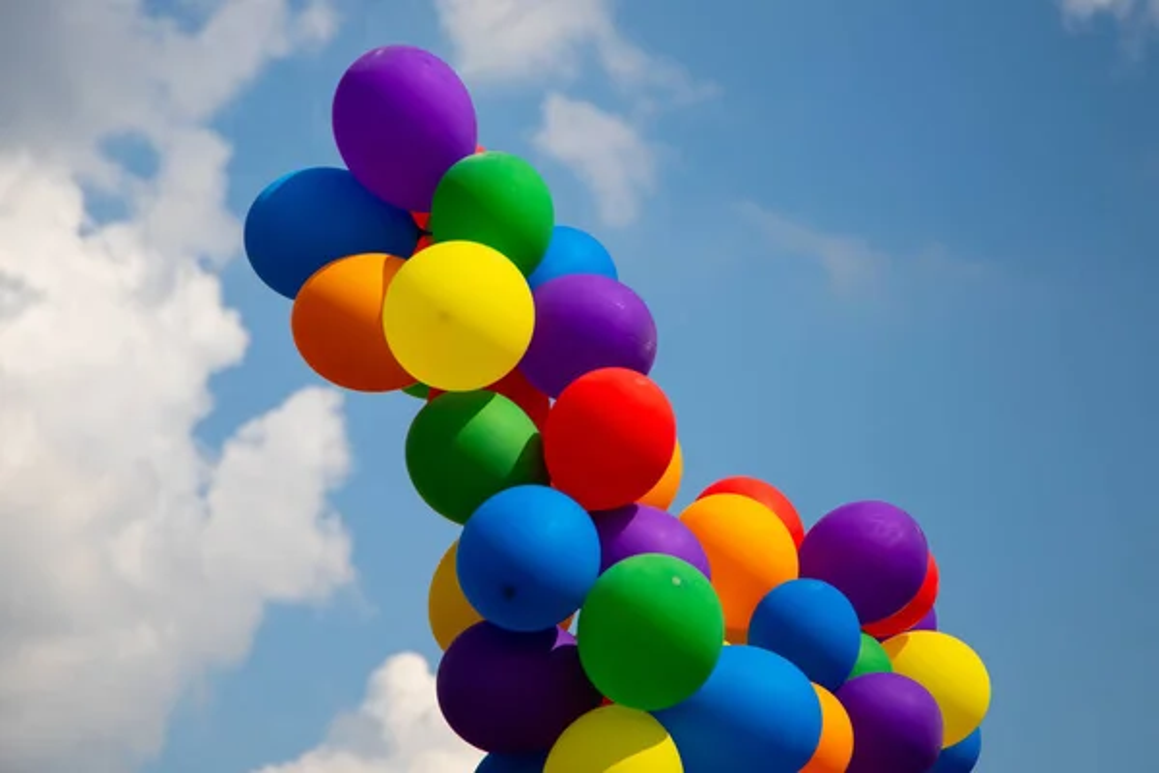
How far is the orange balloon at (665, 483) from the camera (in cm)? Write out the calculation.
Edges: (677, 440), (637, 503)
True size: about 39.1 cm
Size in the image = sqrt((677 - 637)^2 + (503 - 440)^2) = 75 px
Focal length: about 1510 px
Distance = focal length * true size / size in the image = 1510 * 39.1 / 75 = 787.2 cm
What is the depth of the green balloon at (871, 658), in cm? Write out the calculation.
Edges: (862, 632), (862, 675)
True size: about 23.6 cm
Size in the image = 675 - 632 = 43 px
Distance = focal length * true size / size in the image = 1510 * 23.6 / 43 = 828.7 cm
